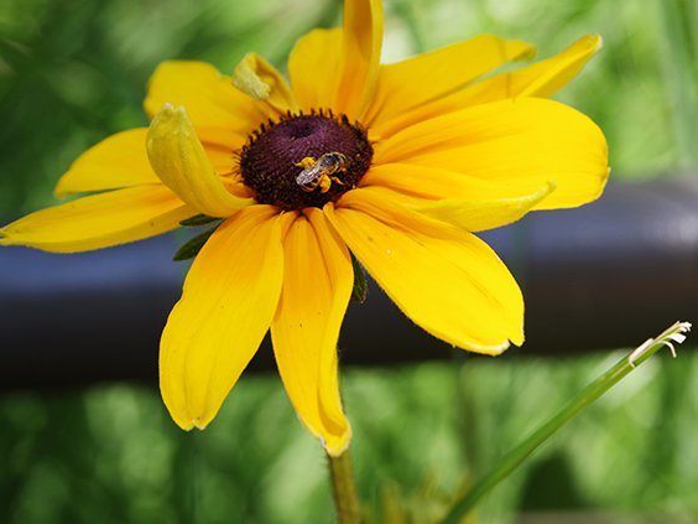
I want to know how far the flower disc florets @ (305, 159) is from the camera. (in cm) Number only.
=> 24.5
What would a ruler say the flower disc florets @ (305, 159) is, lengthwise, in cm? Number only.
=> 1.9
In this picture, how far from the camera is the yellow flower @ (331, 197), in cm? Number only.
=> 24.7
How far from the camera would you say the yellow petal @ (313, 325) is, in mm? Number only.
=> 228
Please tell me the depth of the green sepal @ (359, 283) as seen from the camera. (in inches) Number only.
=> 9.4
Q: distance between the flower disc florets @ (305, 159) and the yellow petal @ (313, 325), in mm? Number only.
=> 28
